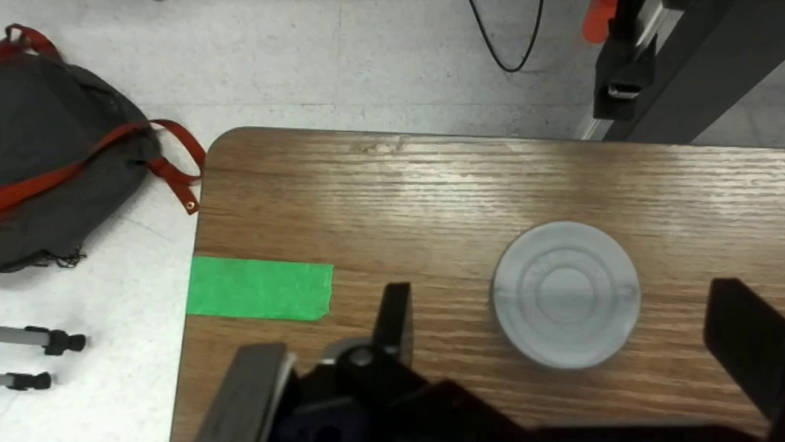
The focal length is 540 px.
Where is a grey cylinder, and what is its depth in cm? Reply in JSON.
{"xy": [566, 295], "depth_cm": 16.4}
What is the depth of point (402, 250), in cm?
23.4
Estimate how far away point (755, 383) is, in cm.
13.6
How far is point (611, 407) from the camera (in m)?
0.228
